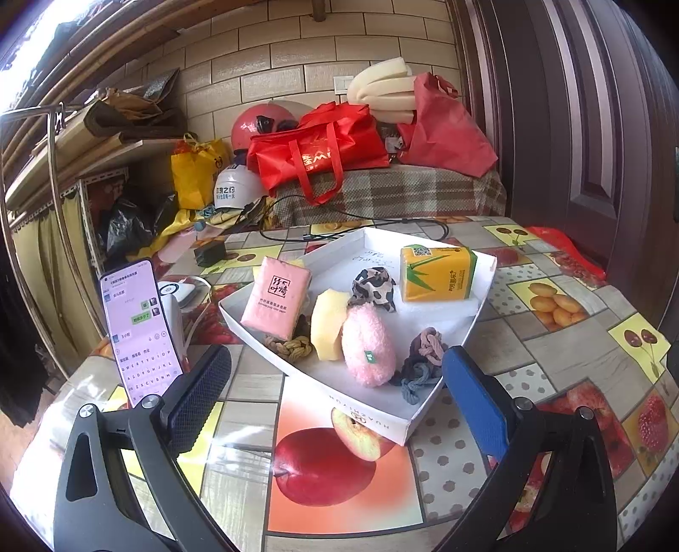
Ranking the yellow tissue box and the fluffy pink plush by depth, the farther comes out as the yellow tissue box.
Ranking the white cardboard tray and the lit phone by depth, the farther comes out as the lit phone.
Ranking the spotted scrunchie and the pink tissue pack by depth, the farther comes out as the spotted scrunchie.
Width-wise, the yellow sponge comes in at 2.8 centimeters.
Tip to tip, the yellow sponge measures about 6.6 centimeters.
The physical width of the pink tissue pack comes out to 5.0 centimeters.
